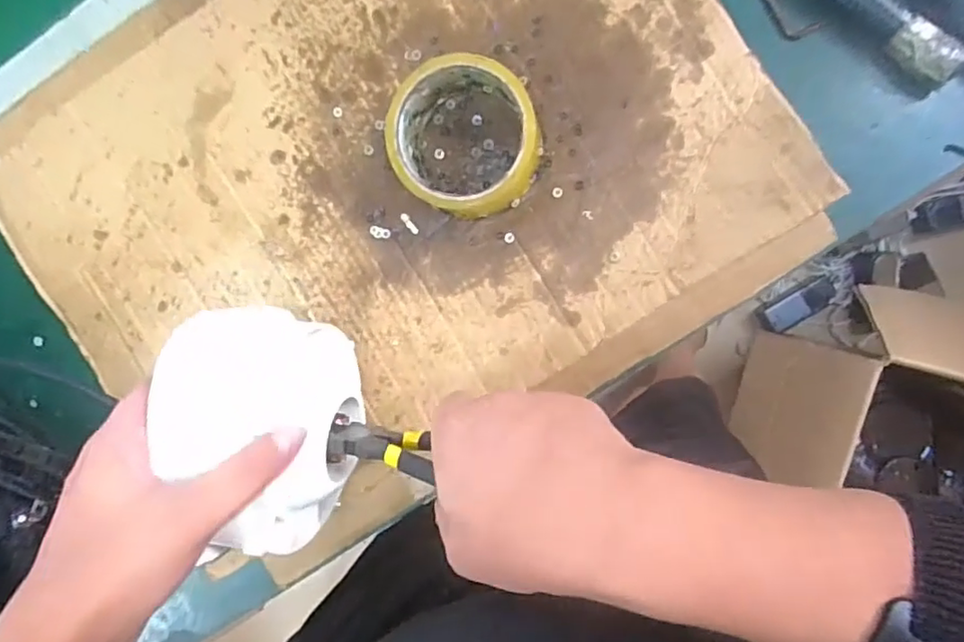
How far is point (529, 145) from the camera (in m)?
0.349
